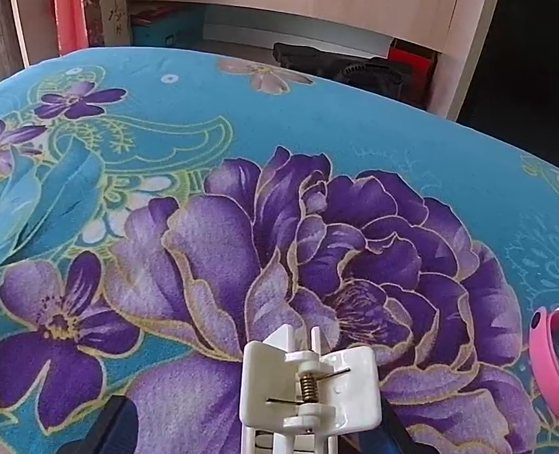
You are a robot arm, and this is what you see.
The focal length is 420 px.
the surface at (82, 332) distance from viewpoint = 0.139 m
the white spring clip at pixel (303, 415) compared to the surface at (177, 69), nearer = The white spring clip at pixel (303, 415)
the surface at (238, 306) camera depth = 0.159 m
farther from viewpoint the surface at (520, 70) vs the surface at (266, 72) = The surface at (520, 70)
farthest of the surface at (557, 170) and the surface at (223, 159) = The surface at (557, 170)
